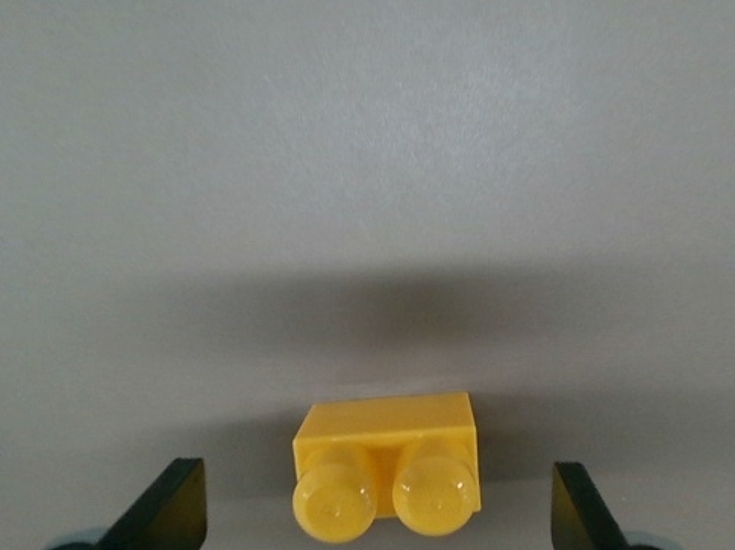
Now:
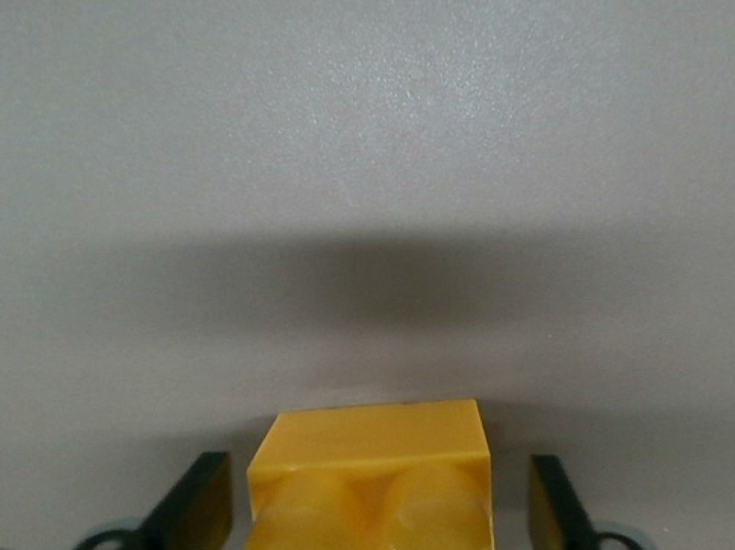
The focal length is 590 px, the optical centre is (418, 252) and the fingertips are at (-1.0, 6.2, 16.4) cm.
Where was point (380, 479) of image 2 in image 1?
[392, 447]
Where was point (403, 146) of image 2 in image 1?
[409, 195]
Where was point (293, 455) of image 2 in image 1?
[326, 431]
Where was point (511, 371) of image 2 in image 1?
[497, 370]
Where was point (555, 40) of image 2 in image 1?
[524, 111]
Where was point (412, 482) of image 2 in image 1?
[417, 449]
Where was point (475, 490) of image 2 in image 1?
[464, 455]
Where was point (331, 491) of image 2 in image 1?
[355, 456]
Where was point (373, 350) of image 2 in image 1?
[386, 355]
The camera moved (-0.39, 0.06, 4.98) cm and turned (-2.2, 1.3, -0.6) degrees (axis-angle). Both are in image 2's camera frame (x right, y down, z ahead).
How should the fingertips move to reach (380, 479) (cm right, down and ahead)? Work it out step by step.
Match in image 1: (392, 447)
Lens distortion: small
With the camera's turn undone = (392, 447) rotated by (2.2, -1.3, 0.6) degrees = (377, 422)
Disparity in y = 422 - 479 = -57 px
Pixels from centre = 422 - 252 = 170 px
Depth = (focal length * move down - pixels from centre * move ahead) / disparity = (590 * 0.06 - 170 * 4.98) / (-57) = (35.4 - 846.6) / (-57) = -811.2 / (-57) = 14.2 cm
Right of the camera = (x - centre x) * depth / focal length = (380 - 418) * 14.2 / 590 = -0.9 cm
Down from the camera = (y - centre y) * depth / focal length = (479 - 252) * 14.2 / 590 = 5.5 cm
Offset = (right, down, depth) - fingertips = (-0.9, 5.5, 14.2) - (-1.0, 6.2, 16.4) = (0.1, -0.7, -2.2) cm
Would the fingertips close on that exact spot? yes
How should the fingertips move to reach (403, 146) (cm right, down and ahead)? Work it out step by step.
Match in image 1: (409, 195)
Lens distortion: small
With the camera's turn undone = (409, 195) rotated by (2.2, -1.3, 0.6) degrees = (396, 172)
Disparity in y = 172 - 146 = 26 px
Pixels from centre = 172 - 252 = -80 px
Depth = (focal length * move down - pixels from centre * move ahead) / disparity = (590 * 0.06 - (-80) * 4.98) / 26 = (35.4 - (-398.4)) / 26 = 433.8 / 26 = 16.7 cm
Right of the camera = (x - centre x) * depth / focal length = (403 - 418) * 16.7 / 590 = -0.4 cm
Down from the camera = (y - centre y) * depth / focal length = (146 - 252) * 16.7 / 590 = -3.0 cm
Offset = (right, down, depth) - fingertips = (-0.4, -3.0, 16.7) - (-1.0, 6.2, 16.4) = (0.6, -9.2, 0.3) cm
Would the fingertips close on that exact spot? no
